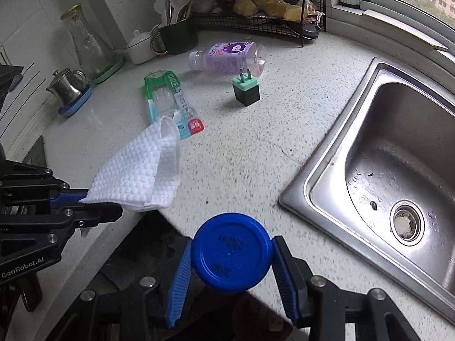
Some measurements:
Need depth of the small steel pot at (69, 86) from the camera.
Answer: 386mm
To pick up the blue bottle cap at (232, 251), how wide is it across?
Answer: 44mm
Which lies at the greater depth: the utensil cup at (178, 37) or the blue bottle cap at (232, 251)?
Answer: The utensil cup
